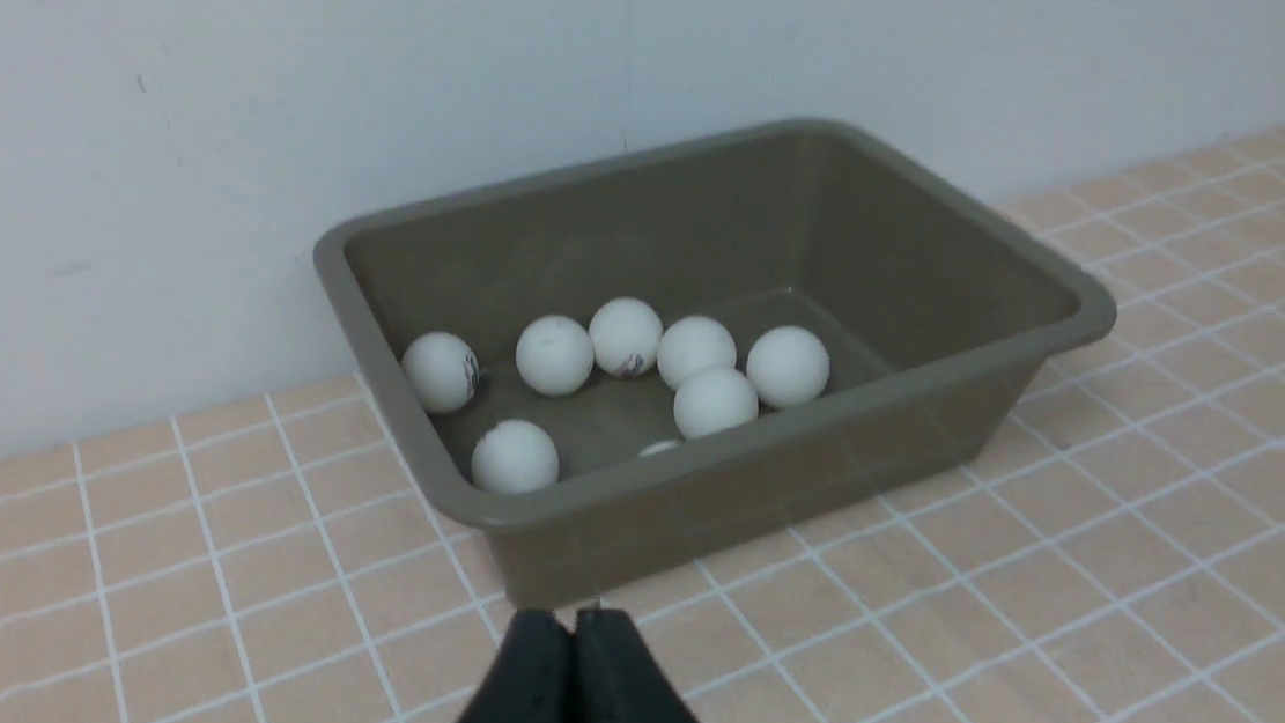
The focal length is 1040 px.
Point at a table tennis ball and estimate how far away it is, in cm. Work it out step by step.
Location: (789, 354)
Edge pixels: (753, 383), (824, 348)
Span in pixels = sqrt((824 - 753)^2 + (383 - 348)^2) = 79 px
Real span ≈ 3.8 cm
Distance from the camera = focal length * real span / span in pixels = 1040 * 3.8 / 79 = 50.0 cm
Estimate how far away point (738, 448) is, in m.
0.376
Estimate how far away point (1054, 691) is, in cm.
40.3
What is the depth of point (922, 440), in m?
0.454
